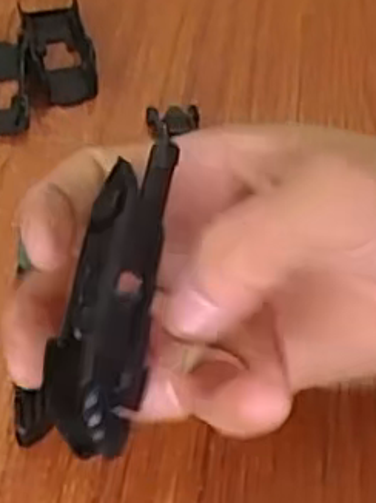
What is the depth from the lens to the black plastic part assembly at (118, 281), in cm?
20.0
